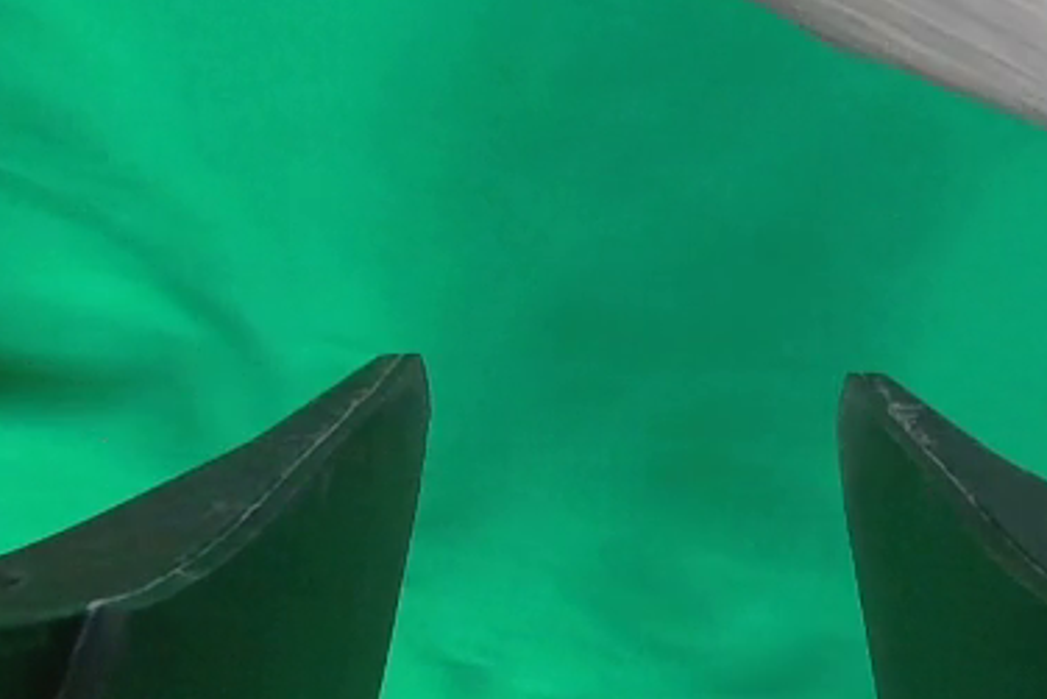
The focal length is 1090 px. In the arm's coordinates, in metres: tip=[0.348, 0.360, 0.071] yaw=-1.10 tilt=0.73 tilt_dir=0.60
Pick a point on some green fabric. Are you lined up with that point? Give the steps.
Green fabric: pixel (171, 104)
Where the gripper would land if lowered vertically: (658, 331)
Gap right in the picture ≈ -0.086 m
Gap up in the picture ≈ 0.038 m
Picture right, in the arm's axes = (cos(yaw), sin(yaw)) = (cos(-1.10), sin(-1.10)) = (0.454, -0.891)
Picture up, in the arm's axes = (-sin(yaw), cos(yaw)) = (0.891, 0.454)
Move = gap right · picture right + gap up · picture up = -0.086 · (0.454, -0.891) + 0.038 · (0.891, 0.454) = (-0.005, 0.094) m
Target = tip + move = (0.348, 0.360) + (-0.005, 0.094) = (0.343, 0.454) m
Distance to move = √((-0.005)² + 0.094²) = 0.094 m
Lined up (within 0.02 m)? 0.094 ≥ 0.02, so no
